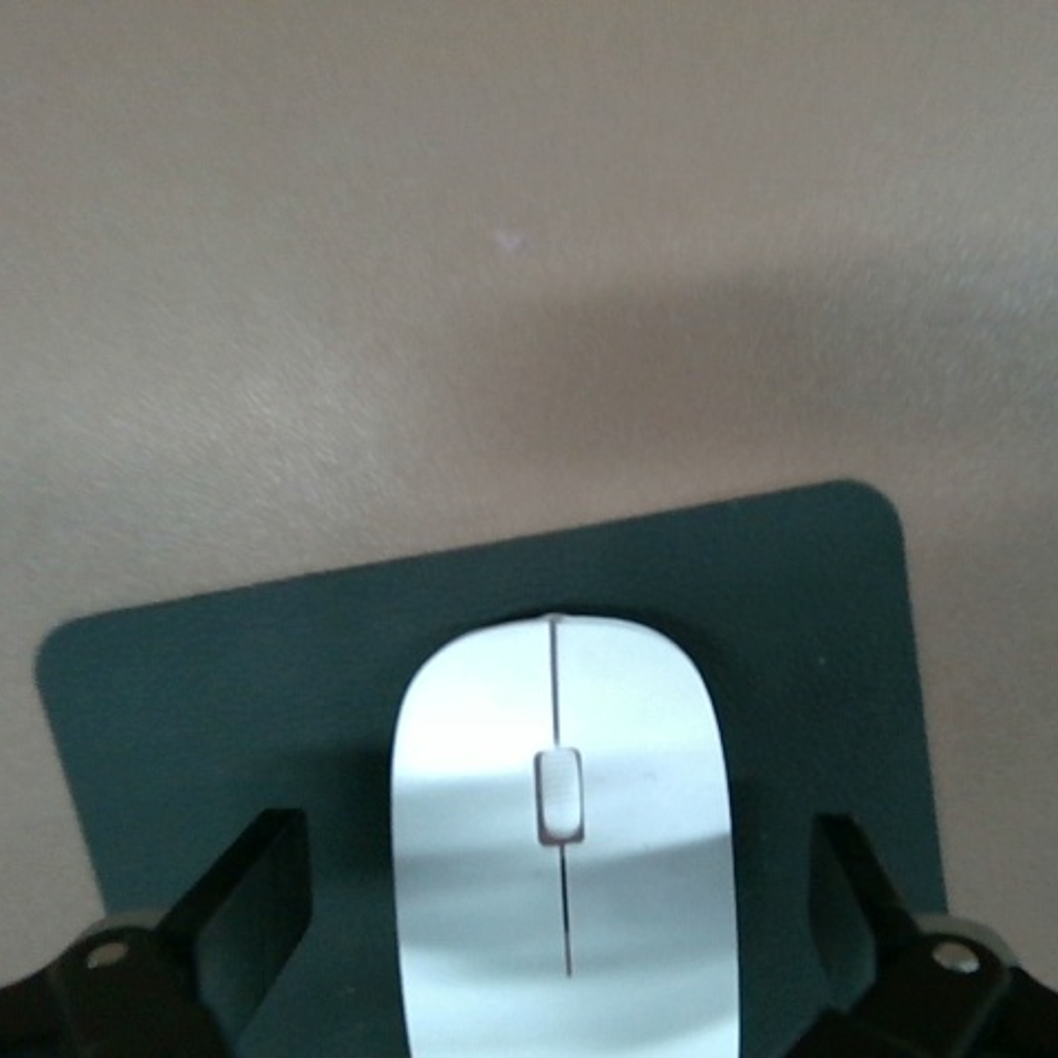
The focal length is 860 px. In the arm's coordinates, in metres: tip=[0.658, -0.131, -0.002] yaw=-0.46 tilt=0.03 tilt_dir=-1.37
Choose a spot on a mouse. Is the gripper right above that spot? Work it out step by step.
Mouse: pixel (560, 829)
Going straight down, the gripper lands at: (559, 861)
Gap right in the picture ≈ 0.002 m
Gap up in the picture ≈ 0.019 m
Picture right, in the arm's axes = (cos(yaw), sin(yaw)) = (cos(-0.46), sin(-0.46)) = (0.896, -0.444)
Picture up, in the arm's axes = (-sin(yaw), cos(yaw)) = (0.444, 0.896)
Move = gap right * picture right + gap up * picture up = 0.002 * (0.896, -0.444) + 0.019 * (0.444, 0.896) = (0.010, 0.016) m
New position = tip + move = (0.658, -0.131) + (0.010, 0.016) = (0.668, -0.115) m
Length of the move = sqrt(0.010^2 + 0.016^2) = 0.019 m
Lined up (within 0.02 m)? 0.019 < 0.02, so yes
